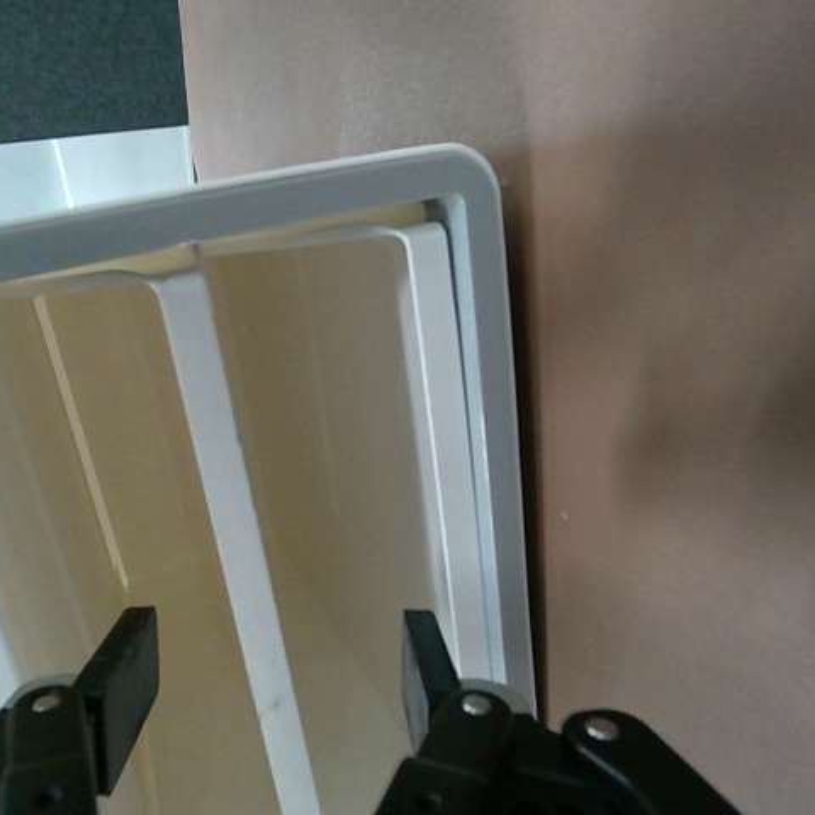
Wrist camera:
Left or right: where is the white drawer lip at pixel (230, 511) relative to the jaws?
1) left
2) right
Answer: 1) left
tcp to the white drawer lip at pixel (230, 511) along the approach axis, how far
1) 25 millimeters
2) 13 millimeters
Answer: 2) 13 millimeters
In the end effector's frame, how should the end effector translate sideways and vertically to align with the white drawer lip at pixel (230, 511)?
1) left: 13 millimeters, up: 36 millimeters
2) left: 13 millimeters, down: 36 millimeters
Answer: 1) left: 13 millimeters, up: 36 millimeters
